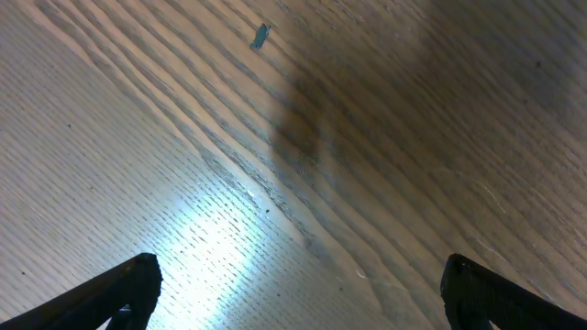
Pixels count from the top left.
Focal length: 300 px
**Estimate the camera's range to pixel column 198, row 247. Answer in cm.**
18.3 cm

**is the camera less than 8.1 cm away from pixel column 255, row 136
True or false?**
false

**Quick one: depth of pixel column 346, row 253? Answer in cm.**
17.9 cm

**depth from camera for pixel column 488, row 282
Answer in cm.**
6.9 cm

